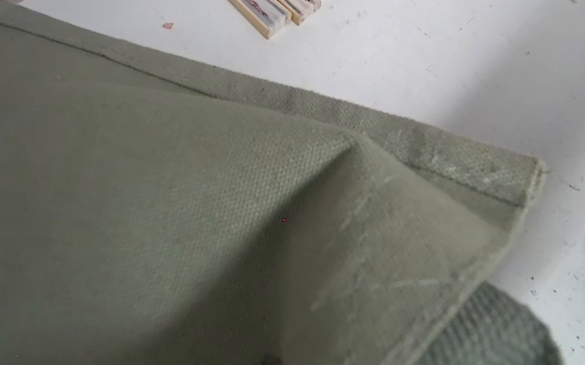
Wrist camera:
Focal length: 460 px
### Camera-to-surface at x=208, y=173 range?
That's 12.1 cm.

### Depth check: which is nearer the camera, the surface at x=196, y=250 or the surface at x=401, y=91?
The surface at x=196, y=250 is closest.

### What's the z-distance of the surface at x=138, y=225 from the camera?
I'd say 12.2 cm.

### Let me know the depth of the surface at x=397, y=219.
Maybe 9.6 cm.

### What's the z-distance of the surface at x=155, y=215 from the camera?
Looks like 12.2 cm.

